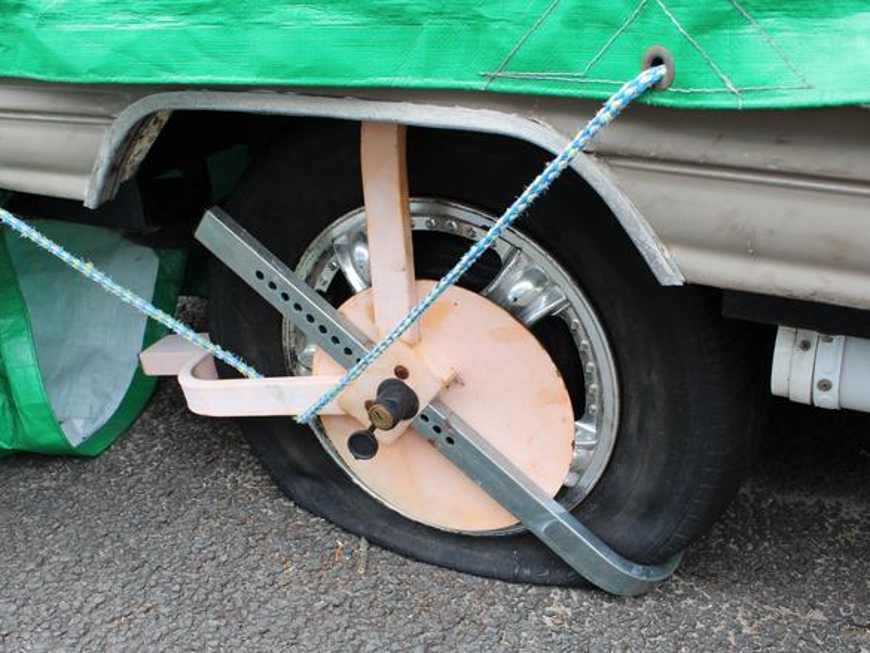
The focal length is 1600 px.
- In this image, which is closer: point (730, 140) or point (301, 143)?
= point (730, 140)
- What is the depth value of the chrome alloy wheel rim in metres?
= 1.84
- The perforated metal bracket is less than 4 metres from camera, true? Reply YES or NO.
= YES
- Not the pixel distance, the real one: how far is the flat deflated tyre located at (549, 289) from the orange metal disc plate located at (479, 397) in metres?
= 0.17
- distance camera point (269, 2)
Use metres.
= 1.62
